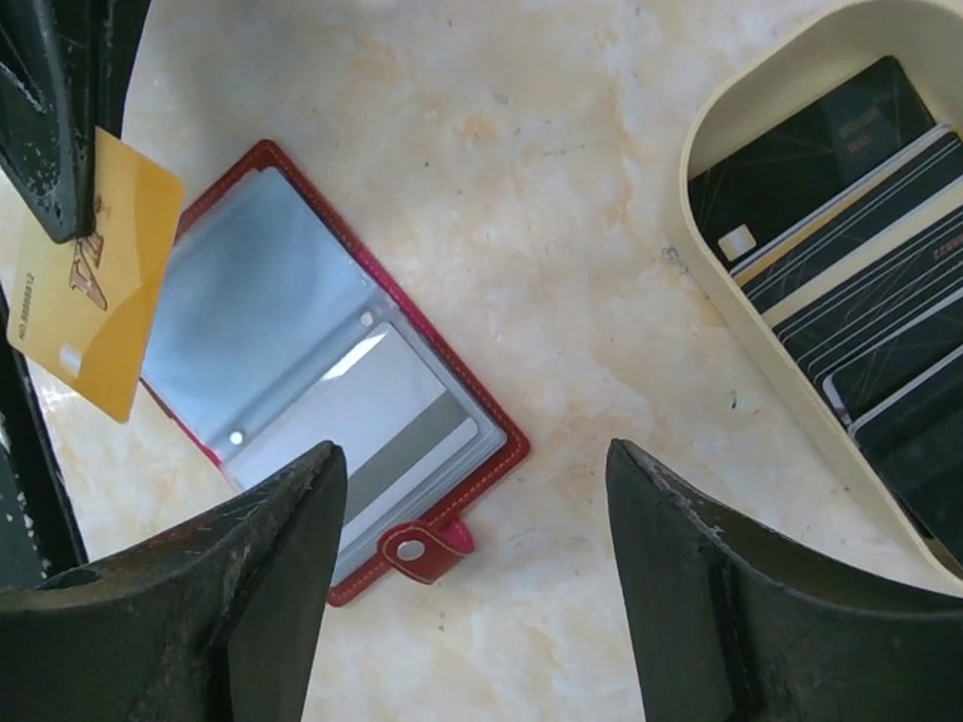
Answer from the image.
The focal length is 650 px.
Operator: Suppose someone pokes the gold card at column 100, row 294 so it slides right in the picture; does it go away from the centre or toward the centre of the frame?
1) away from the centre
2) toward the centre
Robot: 2)
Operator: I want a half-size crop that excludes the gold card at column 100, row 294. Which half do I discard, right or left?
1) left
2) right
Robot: 1)
